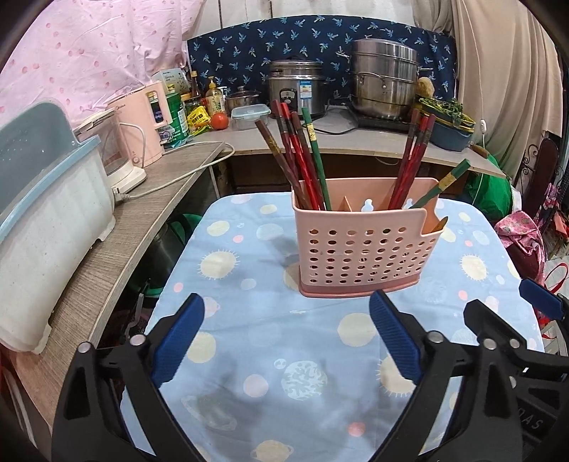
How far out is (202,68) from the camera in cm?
89.5

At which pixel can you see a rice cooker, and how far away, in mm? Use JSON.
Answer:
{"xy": [297, 88], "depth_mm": 717}

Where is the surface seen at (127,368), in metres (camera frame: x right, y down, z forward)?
(-0.052, 0.045, 0.047)

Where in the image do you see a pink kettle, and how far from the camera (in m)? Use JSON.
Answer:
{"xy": [149, 120], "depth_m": 0.504}

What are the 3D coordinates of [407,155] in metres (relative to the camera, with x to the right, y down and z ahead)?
(0.142, -0.088, 0.216)

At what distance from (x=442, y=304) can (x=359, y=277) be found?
5.72 inches

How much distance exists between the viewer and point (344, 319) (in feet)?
0.854

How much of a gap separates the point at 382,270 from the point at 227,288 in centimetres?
21.9

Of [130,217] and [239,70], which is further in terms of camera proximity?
[239,70]

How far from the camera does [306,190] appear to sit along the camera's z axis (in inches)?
9.56

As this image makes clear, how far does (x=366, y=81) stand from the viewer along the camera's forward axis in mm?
619

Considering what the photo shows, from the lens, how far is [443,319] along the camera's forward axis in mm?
229

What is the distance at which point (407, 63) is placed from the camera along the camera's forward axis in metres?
0.515

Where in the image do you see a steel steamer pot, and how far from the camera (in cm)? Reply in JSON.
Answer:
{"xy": [386, 81], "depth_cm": 57.7}

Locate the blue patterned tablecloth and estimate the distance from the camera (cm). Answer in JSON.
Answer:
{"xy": [249, 355], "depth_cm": 23.4}

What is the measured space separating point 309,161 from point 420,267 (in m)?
0.209

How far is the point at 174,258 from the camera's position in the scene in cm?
58.4

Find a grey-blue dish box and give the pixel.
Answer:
[46, 220]

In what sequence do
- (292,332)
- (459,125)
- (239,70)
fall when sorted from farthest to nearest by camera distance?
(239,70), (459,125), (292,332)

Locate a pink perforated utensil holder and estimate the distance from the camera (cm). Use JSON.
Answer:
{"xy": [363, 245], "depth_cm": 22.0}

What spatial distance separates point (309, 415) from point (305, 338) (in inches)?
3.93

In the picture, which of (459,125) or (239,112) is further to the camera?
(239,112)

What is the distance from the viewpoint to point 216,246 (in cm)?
38.0
